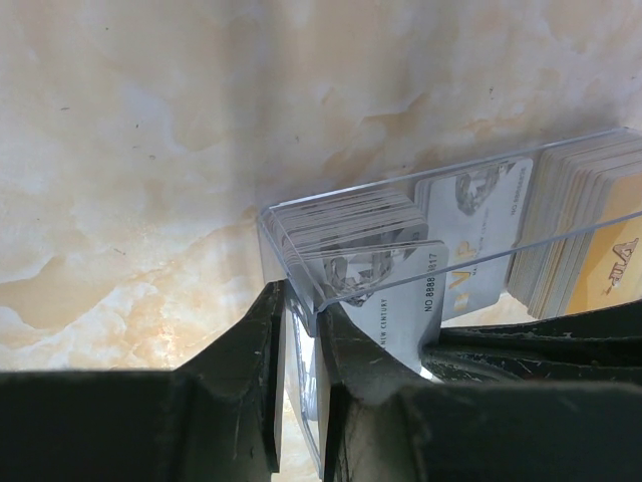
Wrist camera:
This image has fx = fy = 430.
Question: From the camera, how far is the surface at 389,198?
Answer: Approximately 17.3 centimetres.

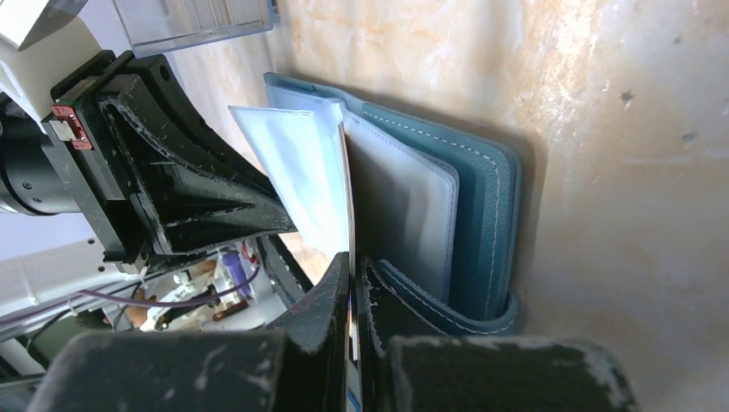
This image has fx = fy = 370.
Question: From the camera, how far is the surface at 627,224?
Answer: Approximately 6.6 centimetres.

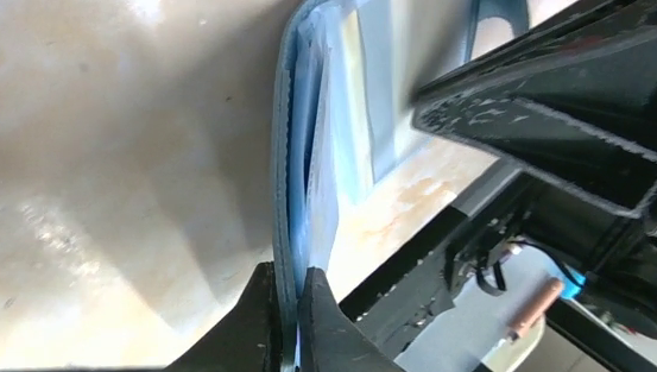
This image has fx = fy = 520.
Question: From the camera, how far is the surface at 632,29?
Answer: Approximately 14.3 centimetres.

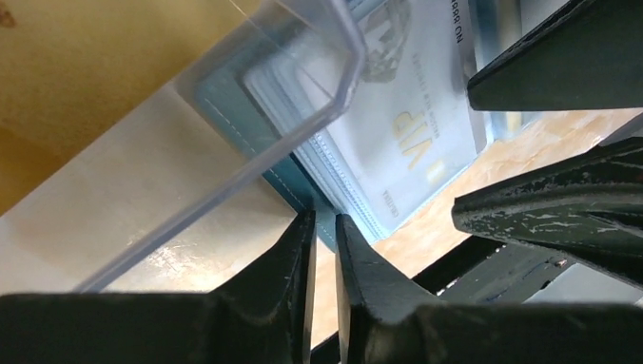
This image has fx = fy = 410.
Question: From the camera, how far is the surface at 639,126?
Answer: Approximately 24.6 centimetres.

